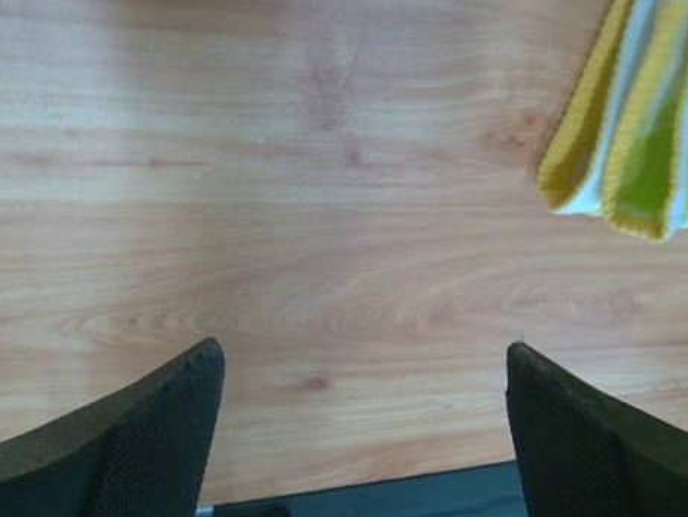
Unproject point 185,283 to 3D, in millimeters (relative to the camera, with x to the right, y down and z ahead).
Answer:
(-69, 11, 257)

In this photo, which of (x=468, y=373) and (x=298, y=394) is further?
(x=468, y=373)

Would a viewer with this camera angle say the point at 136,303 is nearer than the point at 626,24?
No

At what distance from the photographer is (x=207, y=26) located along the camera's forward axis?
0.19 m

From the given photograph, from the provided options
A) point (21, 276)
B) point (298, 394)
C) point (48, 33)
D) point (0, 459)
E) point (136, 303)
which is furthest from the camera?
point (298, 394)

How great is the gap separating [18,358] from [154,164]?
4.56 inches

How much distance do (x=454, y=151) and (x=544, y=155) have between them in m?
0.05

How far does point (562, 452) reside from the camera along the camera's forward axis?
0.337ft

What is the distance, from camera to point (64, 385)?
10.91 inches

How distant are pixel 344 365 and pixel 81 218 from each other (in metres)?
0.16

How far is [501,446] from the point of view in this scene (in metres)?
0.43

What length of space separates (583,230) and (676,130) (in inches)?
3.38

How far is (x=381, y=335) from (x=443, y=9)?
168 mm

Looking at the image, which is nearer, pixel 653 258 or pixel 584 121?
pixel 584 121

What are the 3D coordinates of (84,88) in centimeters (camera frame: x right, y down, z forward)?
(-8.6, -5.6, 19.6)

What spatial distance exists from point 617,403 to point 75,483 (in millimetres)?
88

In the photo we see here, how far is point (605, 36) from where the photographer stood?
226 millimetres

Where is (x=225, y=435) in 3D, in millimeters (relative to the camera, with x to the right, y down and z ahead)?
(-68, 102, 334)

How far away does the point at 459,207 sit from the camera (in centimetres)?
26.9

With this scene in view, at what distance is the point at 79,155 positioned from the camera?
0.688ft

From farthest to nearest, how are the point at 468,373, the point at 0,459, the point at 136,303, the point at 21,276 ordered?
the point at 468,373, the point at 136,303, the point at 21,276, the point at 0,459

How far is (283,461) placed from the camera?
0.36 meters

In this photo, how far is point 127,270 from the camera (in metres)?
0.24
